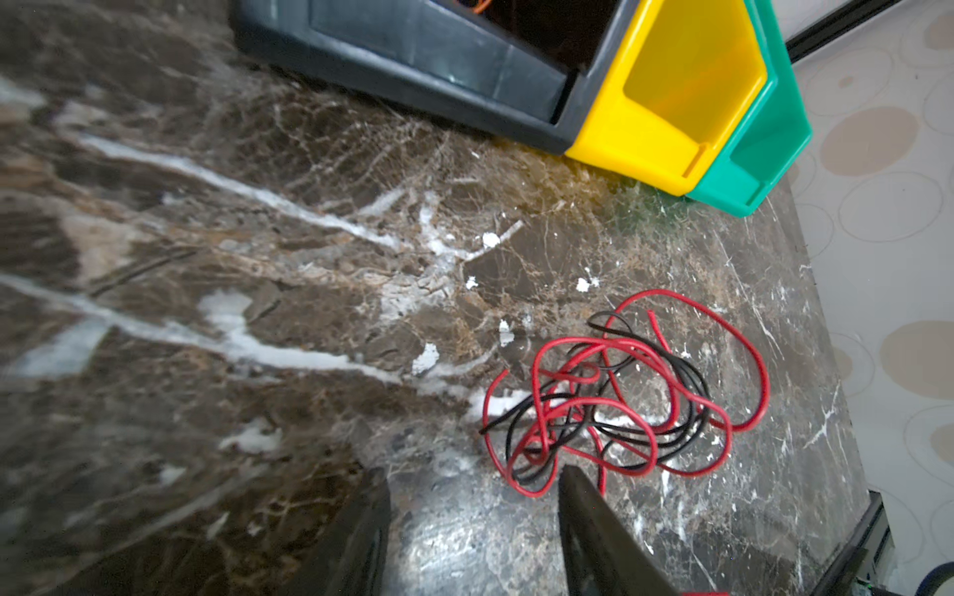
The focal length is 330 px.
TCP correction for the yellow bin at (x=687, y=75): 13.6 cm right and 11.0 cm up.
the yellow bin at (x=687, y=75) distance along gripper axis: 17.9 cm.
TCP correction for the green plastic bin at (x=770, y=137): 24.4 cm right and 7.5 cm up.
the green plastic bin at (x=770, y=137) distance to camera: 26.9 cm.
